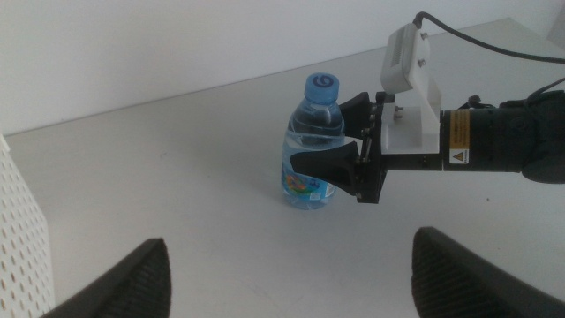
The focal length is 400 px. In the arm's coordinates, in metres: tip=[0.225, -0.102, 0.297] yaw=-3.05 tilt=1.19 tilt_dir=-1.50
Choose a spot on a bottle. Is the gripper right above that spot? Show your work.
Bottle: pixel (314, 132)
Spot straight below the gripper: below the picture
Error right in the picture ≈ 0.031 m
Error up in the picture ≈ 0.222 m
Picture right, in the arm's axes = (cos(yaw), sin(yaw)) = (cos(-3.05), sin(-3.05)) = (-0.996, -0.091)
Picture up, in the arm's axes = (-sin(yaw), cos(yaw)) = (0.091, -0.996)
Move = error right × picture right + error up × picture up = 0.031 × (-0.996, -0.091) + 0.222 × (0.091, -0.996) = (-0.011, -0.224) m
New position = tip + move = (0.225, -0.102) + (-0.011, -0.224) = (0.214, -0.326) m
Distance to move = √((-0.011)² + (-0.224)²) = 0.224 m
Lined up (within 0.02 m)? 0.224 ≥ 0.02, so no
